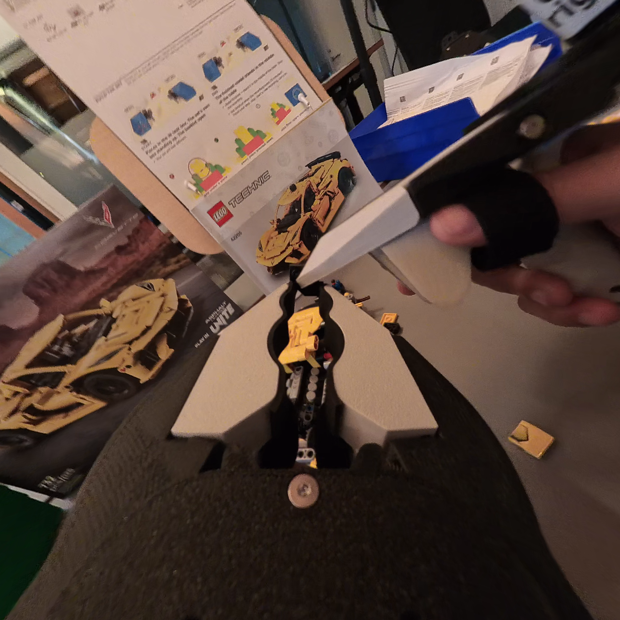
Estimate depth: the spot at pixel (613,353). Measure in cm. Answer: roughly 17.1 cm
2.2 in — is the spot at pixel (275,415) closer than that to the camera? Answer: no
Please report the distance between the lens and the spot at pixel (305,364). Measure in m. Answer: roughly 0.255 m
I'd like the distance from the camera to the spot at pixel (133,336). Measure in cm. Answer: roughly 39.2 cm
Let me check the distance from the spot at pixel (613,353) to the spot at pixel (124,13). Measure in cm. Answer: roughly 66.0 cm
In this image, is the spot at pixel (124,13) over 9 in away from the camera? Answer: yes
